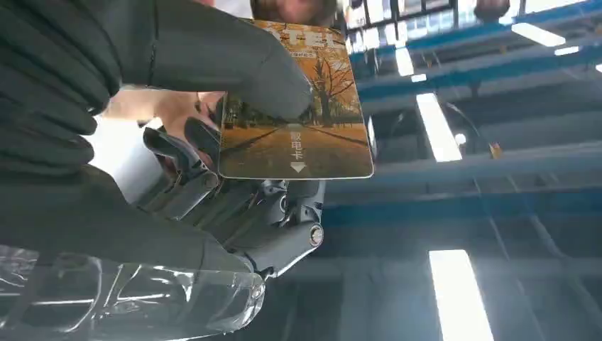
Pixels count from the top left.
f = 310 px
How much distance separates the camera from the surface at <535, 160>? Give it in feet. Around 6.6 feet.
So how far away from us is the surface at <494, 170> in this picture? Give it in feet. Around 7.0 feet.
Which one is more distant from the lens: the surface at <233, 164> or the surface at <505, 158>? The surface at <505, 158>.
Is the surface at <402, 171> in excess of 3 feet from the lens? (Y/N) Y.
Roughly how far is the surface at <494, 170> from the surface at <233, 164> in the actual scene? Give it in feet. Around 8.0 feet.
